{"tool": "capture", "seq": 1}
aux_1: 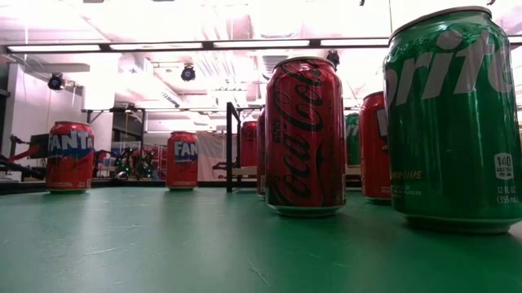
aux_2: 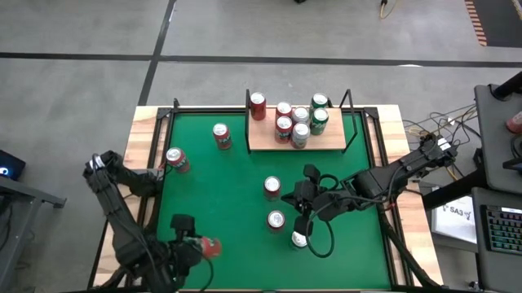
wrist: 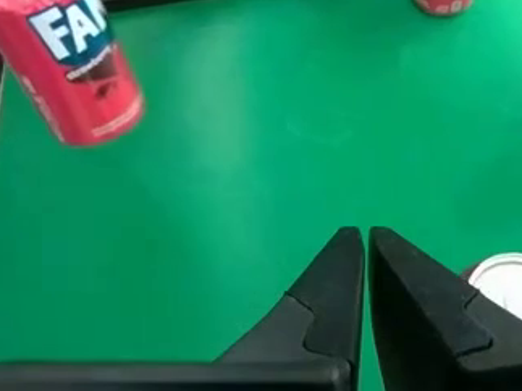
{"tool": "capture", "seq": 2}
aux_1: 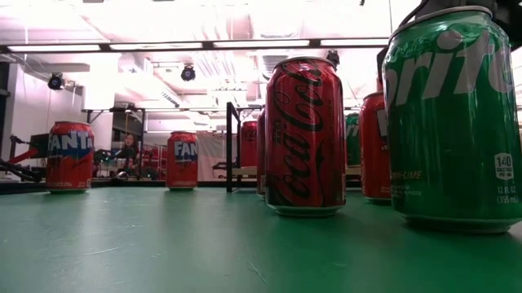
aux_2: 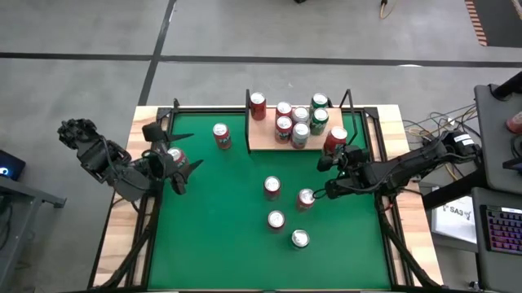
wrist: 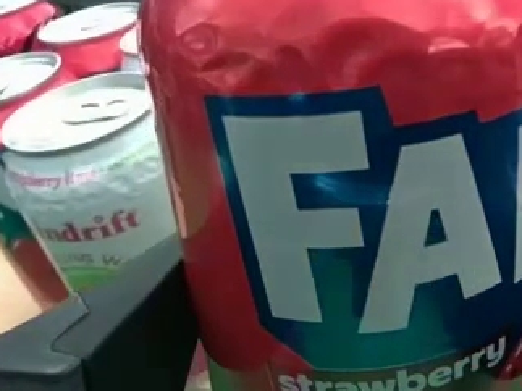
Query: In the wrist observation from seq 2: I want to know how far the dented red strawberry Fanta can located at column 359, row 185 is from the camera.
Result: 5.9 cm
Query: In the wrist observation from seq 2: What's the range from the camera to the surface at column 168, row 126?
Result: 6.8 cm
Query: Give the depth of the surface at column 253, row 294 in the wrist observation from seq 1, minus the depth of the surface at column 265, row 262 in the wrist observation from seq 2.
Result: 32.9 cm
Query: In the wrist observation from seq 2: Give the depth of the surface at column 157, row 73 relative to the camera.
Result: 6.6 cm
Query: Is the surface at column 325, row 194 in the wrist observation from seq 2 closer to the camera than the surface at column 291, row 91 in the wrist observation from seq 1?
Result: Yes
